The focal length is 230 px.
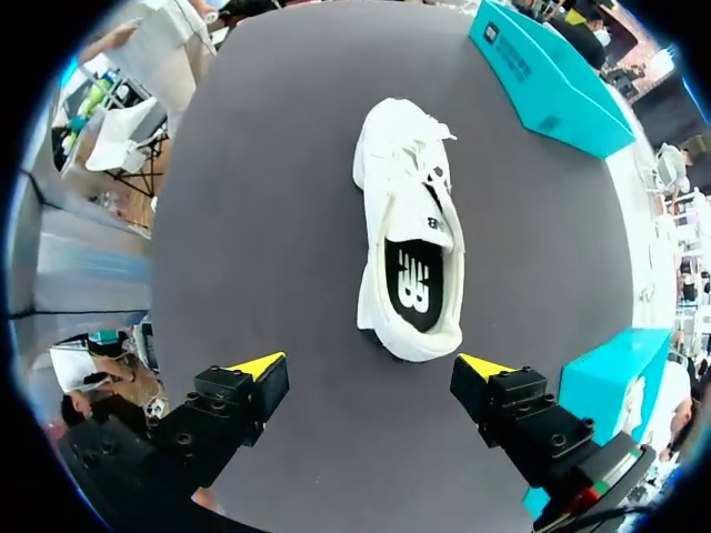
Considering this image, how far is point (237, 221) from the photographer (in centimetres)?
25.7

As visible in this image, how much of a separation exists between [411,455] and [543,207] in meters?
0.411

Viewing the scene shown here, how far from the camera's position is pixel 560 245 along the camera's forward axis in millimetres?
277

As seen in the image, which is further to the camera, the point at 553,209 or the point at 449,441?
the point at 553,209

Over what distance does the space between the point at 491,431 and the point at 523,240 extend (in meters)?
0.290

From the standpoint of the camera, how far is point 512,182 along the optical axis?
28.1 cm

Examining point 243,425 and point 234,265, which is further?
point 234,265

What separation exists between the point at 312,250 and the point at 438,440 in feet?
0.964

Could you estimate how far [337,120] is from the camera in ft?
0.900

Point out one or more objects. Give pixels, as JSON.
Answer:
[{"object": "shoe", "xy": [407, 250]}]

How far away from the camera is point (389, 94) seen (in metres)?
0.282

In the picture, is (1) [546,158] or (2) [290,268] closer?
(2) [290,268]

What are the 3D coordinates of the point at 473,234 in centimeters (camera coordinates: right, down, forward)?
(12.7, -4.8, 27.0)

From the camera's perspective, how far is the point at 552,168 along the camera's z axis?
29.0cm

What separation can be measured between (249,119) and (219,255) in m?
0.218

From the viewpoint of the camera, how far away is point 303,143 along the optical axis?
0.269m

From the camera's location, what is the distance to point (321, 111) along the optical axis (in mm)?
275

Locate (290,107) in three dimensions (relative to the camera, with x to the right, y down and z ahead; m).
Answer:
(-0.123, -0.252, 0.273)
